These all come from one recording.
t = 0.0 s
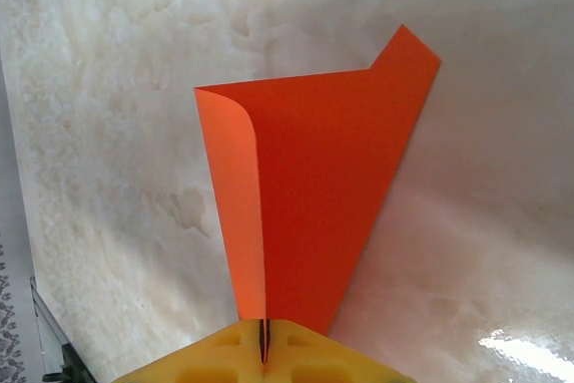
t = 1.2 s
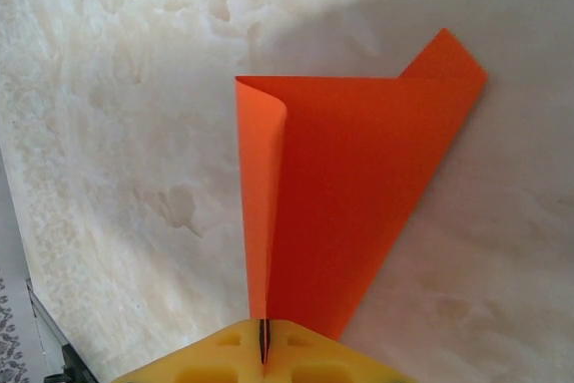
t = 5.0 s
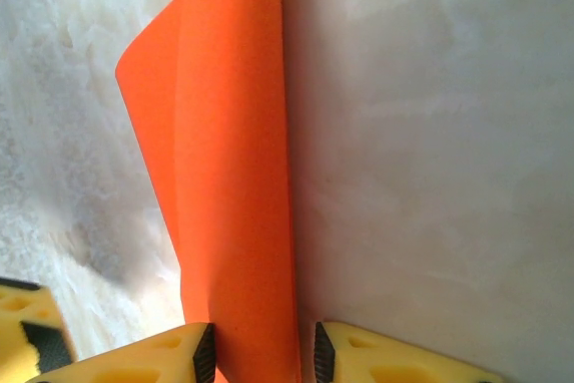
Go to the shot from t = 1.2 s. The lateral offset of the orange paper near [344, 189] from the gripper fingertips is 2.3 centimetres right.
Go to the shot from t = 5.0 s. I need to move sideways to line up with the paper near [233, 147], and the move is 0.6 centimetres left.
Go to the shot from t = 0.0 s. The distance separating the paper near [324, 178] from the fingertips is 4.9 centimetres.
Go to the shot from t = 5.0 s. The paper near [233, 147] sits 7.1 centimetres from the camera.
